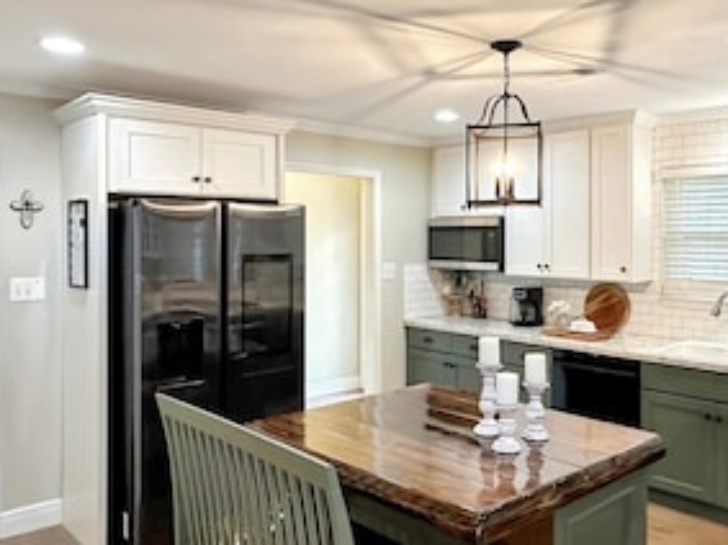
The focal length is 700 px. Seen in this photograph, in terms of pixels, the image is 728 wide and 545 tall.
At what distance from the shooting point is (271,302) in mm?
3923

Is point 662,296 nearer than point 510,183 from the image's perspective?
No

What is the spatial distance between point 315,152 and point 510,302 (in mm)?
1925

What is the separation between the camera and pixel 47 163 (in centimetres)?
391

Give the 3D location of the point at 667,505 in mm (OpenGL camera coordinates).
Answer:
(1772, -1337, -3963)

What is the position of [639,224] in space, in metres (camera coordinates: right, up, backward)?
(1.81, 0.32, -4.39)

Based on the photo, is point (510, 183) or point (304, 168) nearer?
point (510, 183)

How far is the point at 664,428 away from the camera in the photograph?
153 inches

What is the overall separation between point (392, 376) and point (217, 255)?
2.32 meters

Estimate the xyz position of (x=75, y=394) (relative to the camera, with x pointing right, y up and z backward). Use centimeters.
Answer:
(-147, -62, -384)

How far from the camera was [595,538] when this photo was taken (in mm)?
2253

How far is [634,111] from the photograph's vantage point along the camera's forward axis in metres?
4.27

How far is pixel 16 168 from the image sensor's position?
12.5 ft

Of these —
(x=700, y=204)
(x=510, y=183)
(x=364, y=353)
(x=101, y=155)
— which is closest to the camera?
(x=510, y=183)

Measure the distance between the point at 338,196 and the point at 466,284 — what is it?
1499 millimetres

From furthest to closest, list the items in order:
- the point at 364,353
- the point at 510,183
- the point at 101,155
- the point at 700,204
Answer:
the point at 364,353 → the point at 700,204 → the point at 101,155 → the point at 510,183

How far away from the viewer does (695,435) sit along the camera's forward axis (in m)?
3.74

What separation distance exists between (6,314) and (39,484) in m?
0.94

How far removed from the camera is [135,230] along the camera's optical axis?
3466 mm

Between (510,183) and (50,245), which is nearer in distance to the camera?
(510,183)

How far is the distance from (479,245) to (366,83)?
2.02 metres

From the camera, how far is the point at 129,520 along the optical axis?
357cm

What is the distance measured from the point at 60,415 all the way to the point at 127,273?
105 centimetres
